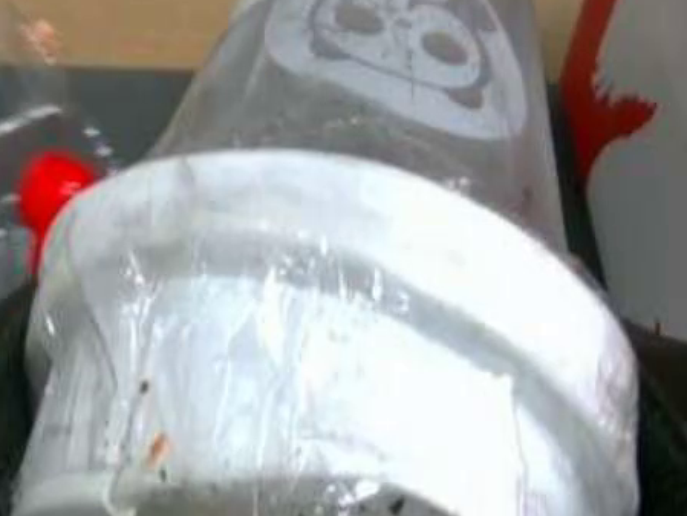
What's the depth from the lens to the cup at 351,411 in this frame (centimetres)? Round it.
The cup at 351,411 sits about 8 centimetres away.

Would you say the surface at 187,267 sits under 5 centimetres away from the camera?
No

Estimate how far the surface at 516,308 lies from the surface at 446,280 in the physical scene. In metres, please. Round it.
Around 0.01 metres.

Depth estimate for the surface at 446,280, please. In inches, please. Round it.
I'd say 3 inches.

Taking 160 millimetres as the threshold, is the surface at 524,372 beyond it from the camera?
No

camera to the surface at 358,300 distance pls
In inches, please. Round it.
The surface at 358,300 sits about 3 inches away.

